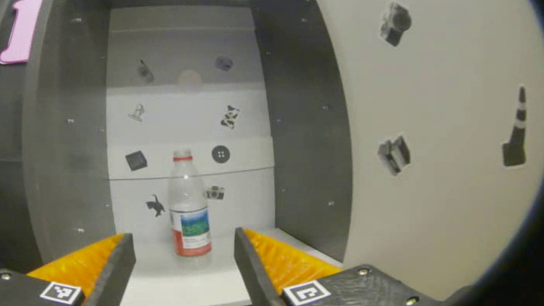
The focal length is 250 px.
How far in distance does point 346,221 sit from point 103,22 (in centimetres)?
64.1

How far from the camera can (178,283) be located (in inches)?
13.03

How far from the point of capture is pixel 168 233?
1.649ft

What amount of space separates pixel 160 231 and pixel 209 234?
0.180 m

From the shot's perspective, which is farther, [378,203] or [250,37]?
[250,37]

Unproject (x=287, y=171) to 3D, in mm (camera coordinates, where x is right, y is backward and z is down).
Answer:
(34, -537, 46)

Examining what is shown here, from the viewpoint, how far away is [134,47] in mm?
454

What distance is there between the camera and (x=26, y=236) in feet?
1.437

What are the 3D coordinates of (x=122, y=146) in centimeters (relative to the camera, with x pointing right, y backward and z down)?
(-31.3, -45.0, -0.6)

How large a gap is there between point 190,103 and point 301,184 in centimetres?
31.3

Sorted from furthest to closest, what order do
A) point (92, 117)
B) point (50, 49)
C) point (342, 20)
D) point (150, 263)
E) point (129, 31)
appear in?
point (129, 31) > point (150, 263) > point (92, 117) > point (342, 20) > point (50, 49)

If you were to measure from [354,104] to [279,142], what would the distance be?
0.890 ft

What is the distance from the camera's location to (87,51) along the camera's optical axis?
280 millimetres

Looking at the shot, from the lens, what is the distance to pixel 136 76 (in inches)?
18.09

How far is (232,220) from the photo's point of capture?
557 millimetres

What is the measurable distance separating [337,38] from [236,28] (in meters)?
0.374

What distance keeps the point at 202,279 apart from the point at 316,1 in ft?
1.765

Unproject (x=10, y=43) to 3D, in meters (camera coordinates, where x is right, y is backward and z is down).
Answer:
(-0.862, -0.381, -0.395)

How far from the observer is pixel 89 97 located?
310 mm

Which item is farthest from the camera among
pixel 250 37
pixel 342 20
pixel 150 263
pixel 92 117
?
pixel 250 37

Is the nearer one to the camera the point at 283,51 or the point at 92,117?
the point at 92,117

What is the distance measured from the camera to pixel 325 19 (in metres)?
0.307
